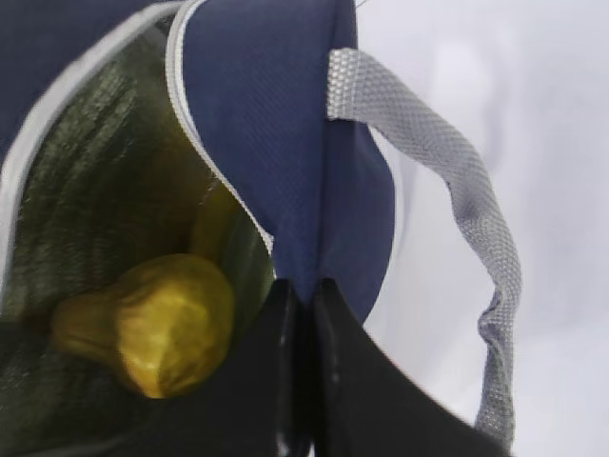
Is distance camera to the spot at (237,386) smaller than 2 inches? Nope.
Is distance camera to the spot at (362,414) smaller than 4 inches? Yep.
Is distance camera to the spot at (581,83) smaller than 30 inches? Yep.
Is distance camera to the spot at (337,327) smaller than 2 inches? Nope.
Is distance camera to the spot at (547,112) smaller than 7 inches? Nope.
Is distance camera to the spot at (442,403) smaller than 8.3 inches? Nope.
